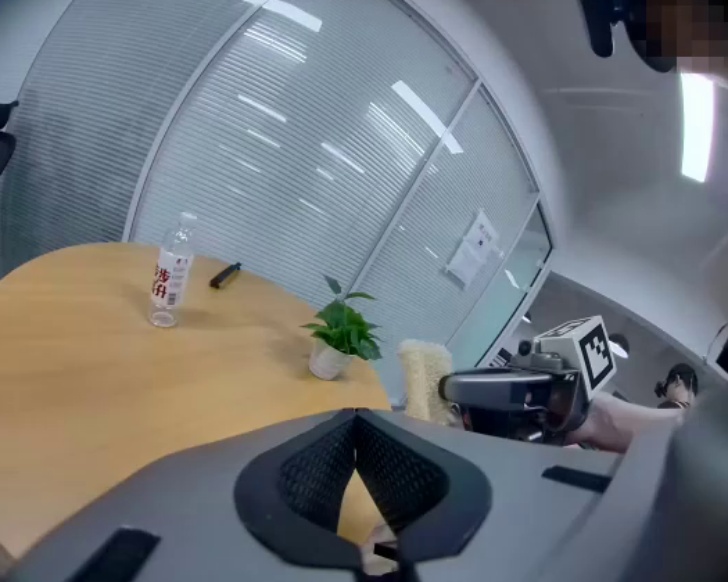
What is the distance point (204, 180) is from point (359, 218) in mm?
718

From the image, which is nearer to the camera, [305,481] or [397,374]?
[305,481]

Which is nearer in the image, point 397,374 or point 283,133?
point 283,133

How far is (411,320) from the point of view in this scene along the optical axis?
1.345 m

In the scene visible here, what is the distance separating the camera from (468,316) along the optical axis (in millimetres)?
1524

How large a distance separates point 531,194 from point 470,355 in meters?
1.451

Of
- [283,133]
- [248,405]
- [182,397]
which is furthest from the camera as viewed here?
[283,133]

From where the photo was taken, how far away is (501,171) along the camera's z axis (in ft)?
3.953

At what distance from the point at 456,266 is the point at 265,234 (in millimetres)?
1144

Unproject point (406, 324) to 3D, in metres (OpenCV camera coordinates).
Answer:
(0.283, 0.222, 1.348)

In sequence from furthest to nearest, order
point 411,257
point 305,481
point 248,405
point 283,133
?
1. point 411,257
2. point 283,133
3. point 248,405
4. point 305,481

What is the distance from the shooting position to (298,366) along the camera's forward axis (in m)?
0.470

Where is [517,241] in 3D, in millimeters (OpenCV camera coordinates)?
(1232, -407, 1472)

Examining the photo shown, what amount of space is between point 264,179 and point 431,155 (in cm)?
86.0

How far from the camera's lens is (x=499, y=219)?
133.2 centimetres

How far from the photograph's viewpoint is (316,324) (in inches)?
18.10

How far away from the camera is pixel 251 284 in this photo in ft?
2.433

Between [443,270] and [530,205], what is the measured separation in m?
1.026

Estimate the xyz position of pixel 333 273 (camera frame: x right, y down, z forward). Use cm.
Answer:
(-15.5, -8.9, 105.6)

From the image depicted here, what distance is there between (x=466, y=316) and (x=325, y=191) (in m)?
1.311

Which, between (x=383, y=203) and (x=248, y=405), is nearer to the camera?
(x=248, y=405)

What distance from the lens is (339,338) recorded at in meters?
0.443

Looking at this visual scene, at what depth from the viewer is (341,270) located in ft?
3.510
